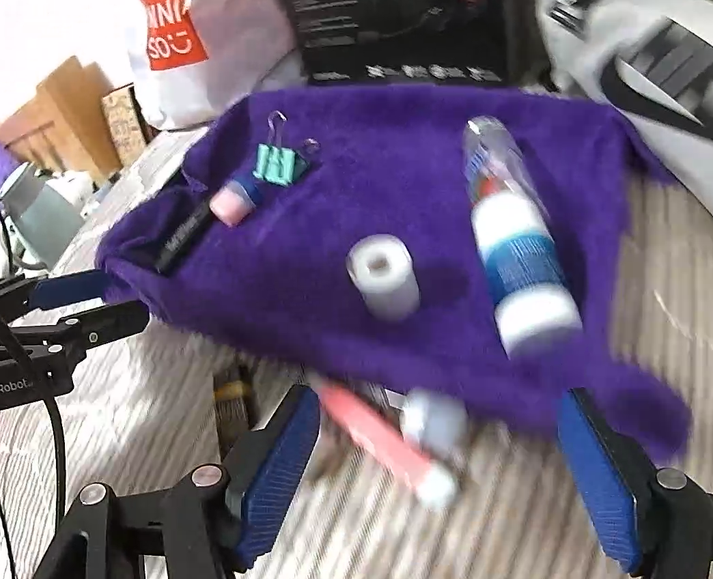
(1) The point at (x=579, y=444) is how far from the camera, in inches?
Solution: 3.4
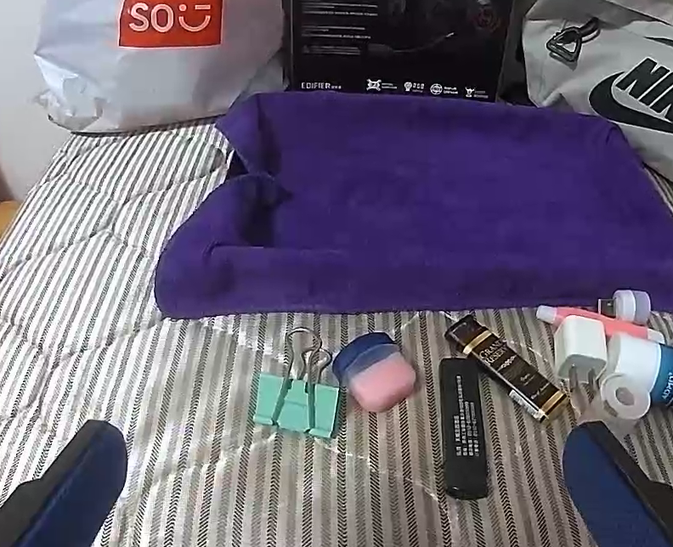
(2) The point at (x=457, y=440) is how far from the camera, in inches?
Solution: 9.5
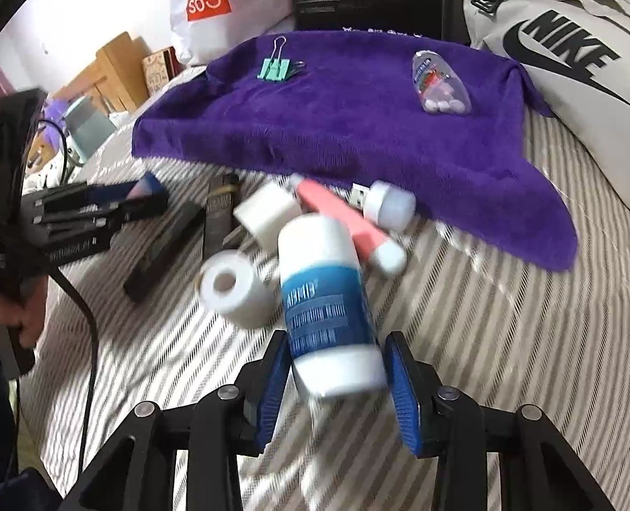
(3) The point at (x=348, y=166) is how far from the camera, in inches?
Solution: 5.8
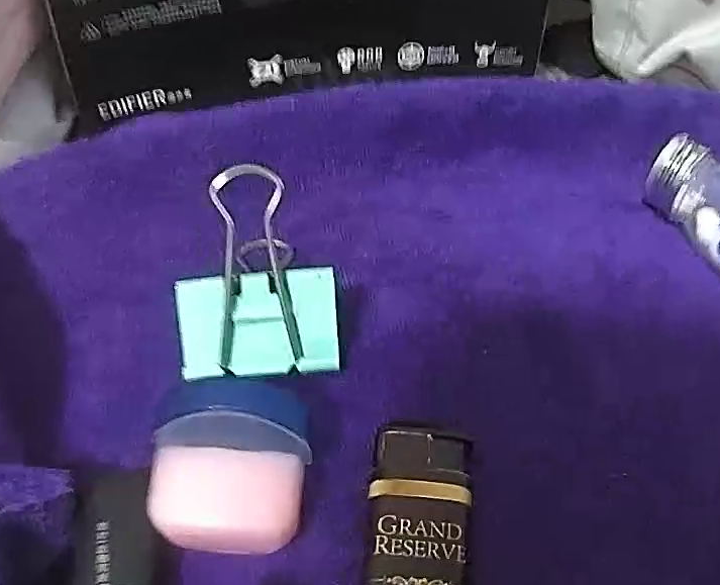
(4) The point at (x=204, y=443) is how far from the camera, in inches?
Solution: 5.0
